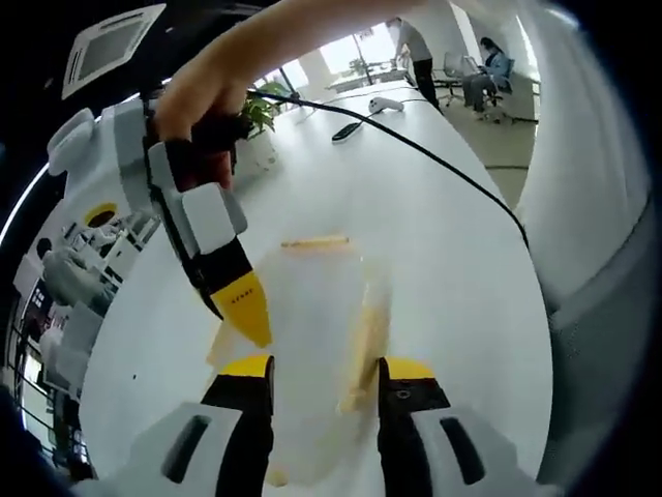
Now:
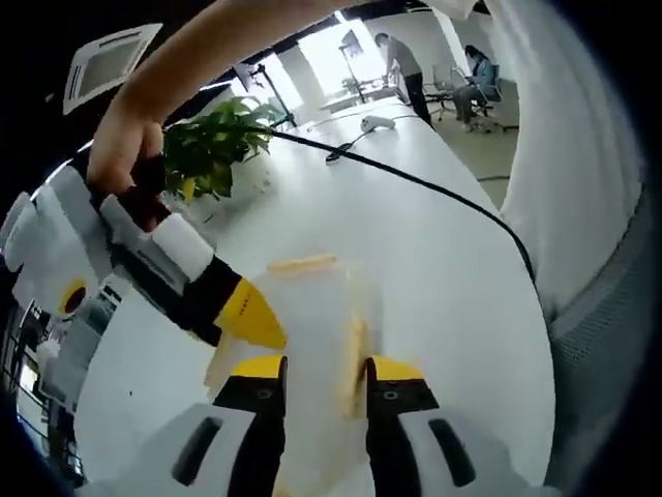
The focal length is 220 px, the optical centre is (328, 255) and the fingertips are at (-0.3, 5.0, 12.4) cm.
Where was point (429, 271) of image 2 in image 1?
[436, 257]
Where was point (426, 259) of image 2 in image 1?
[434, 243]
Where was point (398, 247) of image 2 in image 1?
[406, 231]
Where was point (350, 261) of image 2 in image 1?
[360, 244]
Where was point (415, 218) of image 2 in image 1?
[425, 203]
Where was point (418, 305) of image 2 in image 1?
[424, 293]
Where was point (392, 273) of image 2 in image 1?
[400, 258]
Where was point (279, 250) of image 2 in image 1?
[285, 228]
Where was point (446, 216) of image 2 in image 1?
[455, 201]
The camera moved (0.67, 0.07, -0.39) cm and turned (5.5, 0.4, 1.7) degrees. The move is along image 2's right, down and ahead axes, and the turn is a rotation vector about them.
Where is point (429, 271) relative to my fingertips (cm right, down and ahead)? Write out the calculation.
In image 1: (436, 257)
Lens distortion: small
With the camera's turn undone = (436, 257) rotated by (-5.5, -0.4, -1.7) degrees = (435, 275)
Disparity in x = 435 − 429 = 6 px, too small to triangulate
Estimated depth ≈ 21.6 cm
Right of the camera ≈ 10.9 cm
Down from the camera ≈ 1.7 cm
From the fingertips = (right, down, depth) − fingertips = (10.9, 1.7, 21.6) − (-0.3, 5.0, 12.4) = (11.2, -3.3, 9.2) cm
Between the fingers? no
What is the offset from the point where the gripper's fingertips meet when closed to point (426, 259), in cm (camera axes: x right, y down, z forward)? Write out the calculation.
In image 1: (434, 243)
Lens distortion: small
With the camera's turn undone = (434, 243) rotated by (-5.5, -0.4, -1.7) degrees = (432, 261)
Disparity in x = 432 − 426 = 6 px, too small to triangulate
Estimated depth ≈ 22.9 cm
Right of the camera ≈ 11.1 cm
Down from the camera ≈ 0.4 cm
From the fingertips = (right, down, depth) − fingertips = (11.1, 0.4, 22.9) − (-0.3, 5.0, 12.4) = (11.4, -4.6, 10.5) cm
Between the fingers? no
